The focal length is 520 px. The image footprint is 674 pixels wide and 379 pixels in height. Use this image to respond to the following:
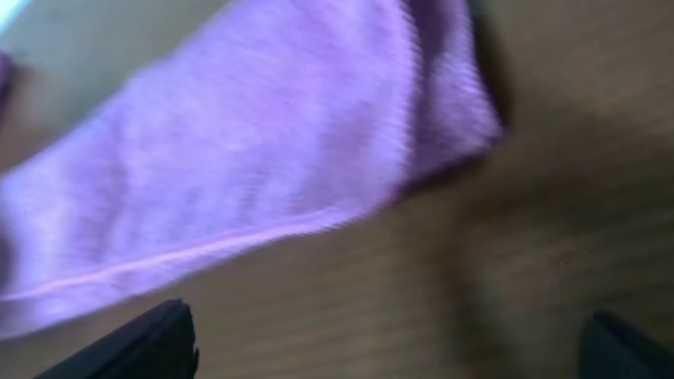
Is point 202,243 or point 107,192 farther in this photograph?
point 107,192

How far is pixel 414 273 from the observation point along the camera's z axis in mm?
138

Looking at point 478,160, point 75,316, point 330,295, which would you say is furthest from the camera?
point 75,316

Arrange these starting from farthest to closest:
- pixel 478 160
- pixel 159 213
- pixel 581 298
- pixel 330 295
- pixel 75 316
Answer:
pixel 75 316 > pixel 159 213 > pixel 330 295 > pixel 478 160 > pixel 581 298

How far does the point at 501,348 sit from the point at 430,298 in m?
0.02

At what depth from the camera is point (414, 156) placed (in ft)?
0.43

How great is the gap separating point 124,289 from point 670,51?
8.20 inches

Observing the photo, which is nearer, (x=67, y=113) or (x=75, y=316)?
(x=75, y=316)

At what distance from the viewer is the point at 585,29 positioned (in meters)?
0.12

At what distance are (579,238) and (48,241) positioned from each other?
22.1 cm

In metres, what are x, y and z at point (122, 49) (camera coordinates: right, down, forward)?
(-0.137, -0.091, 0.341)

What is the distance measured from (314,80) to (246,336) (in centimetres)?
8.7

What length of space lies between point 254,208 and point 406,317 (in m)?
0.06

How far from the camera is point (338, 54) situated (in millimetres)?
150

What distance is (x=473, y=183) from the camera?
5.24 inches

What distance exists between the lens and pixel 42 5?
54.3 cm

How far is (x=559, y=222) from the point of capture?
11.4cm

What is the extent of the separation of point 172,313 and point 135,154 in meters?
0.15

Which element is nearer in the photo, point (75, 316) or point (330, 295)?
point (330, 295)

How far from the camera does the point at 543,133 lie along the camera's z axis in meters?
0.12

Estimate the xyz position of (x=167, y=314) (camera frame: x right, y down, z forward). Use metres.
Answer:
(-0.028, 0.021, 0.089)

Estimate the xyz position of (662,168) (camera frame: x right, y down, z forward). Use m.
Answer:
(0.069, -0.004, 0.102)

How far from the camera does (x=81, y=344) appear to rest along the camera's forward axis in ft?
0.83
